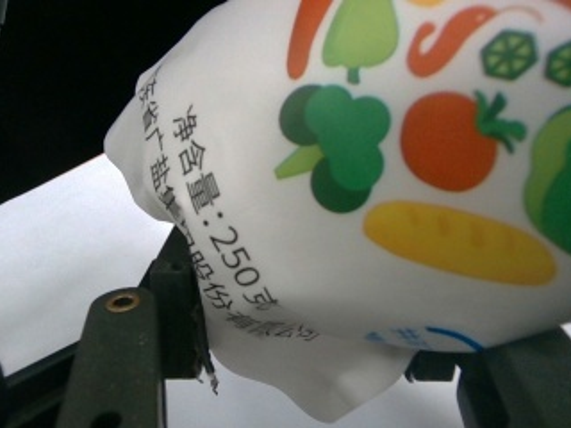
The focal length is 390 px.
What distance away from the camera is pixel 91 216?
0.28 meters

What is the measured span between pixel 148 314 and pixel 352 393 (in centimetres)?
4.6

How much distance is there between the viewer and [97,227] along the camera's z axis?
272 mm

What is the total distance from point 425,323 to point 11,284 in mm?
266

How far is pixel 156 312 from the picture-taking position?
68 mm

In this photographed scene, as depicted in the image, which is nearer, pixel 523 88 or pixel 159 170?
pixel 523 88

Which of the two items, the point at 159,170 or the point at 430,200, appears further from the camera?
the point at 159,170

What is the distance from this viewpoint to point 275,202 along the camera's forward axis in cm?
6.3

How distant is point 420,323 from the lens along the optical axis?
6.3cm

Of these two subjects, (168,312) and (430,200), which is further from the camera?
(168,312)

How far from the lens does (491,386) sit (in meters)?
0.06

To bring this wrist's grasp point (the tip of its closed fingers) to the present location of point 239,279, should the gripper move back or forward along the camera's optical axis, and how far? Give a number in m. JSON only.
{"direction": "back", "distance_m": 0.043}

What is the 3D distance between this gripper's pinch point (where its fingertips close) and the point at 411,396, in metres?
0.09

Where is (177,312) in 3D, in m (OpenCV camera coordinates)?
(-0.022, 0.020, 0.077)

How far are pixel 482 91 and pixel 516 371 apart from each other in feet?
0.14

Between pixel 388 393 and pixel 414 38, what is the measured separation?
13.8cm

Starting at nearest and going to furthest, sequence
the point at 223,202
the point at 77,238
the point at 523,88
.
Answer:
1. the point at 523,88
2. the point at 223,202
3. the point at 77,238

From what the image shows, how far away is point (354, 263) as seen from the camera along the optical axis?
62 mm

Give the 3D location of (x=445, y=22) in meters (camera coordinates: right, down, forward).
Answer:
(0.019, -0.023, 0.048)

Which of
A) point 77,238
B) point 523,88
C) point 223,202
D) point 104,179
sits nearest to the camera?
point 523,88

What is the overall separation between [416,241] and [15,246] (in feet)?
1.00

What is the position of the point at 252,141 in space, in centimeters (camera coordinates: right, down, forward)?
(-0.5, -1.2, 6.3)

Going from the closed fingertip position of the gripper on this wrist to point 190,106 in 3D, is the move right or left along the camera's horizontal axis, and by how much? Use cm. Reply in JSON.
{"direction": "left", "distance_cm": 1.9}

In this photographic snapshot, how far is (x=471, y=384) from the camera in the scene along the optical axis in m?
0.07

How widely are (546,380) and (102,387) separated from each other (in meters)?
0.06

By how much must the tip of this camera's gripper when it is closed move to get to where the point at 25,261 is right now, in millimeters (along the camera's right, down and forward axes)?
(-180, 26, 142)

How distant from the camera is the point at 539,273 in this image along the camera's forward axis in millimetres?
54
